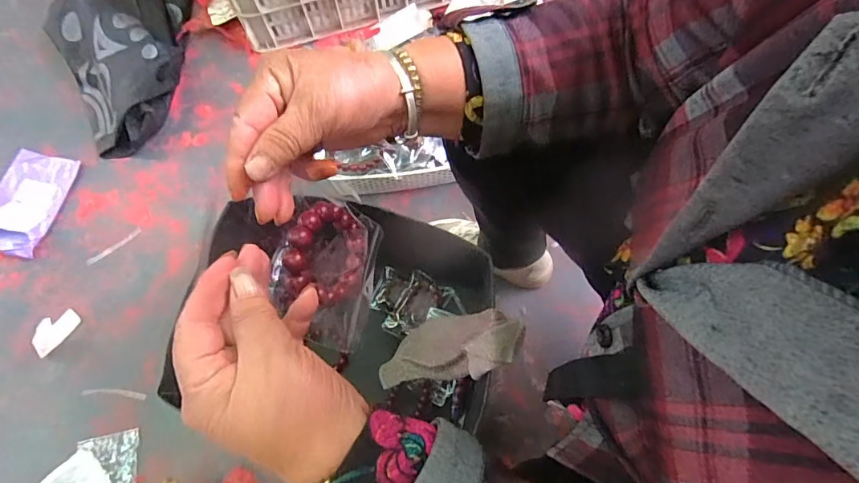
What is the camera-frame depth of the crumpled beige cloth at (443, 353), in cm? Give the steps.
Opposite edges: (381, 365), (521, 344)
Physical size across the view: about 20.5 cm
Size in the image = sqrt((521 - 381)^2 + (365 - 344)^2) = 142 px
Focal length: about 460 px
Distance from the camera = focal length * physical size / size in the image = 460 * 20.5 / 142 = 66.4 cm
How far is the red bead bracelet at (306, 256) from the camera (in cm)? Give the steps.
Opposite edges: (323, 201), (323, 304)
Physical size across the view: about 7.4 cm
Size in the image = 304 - 201 = 103 px
Distance from the camera = focal length * physical size / size in the image = 460 * 7.4 / 103 = 33.0 cm
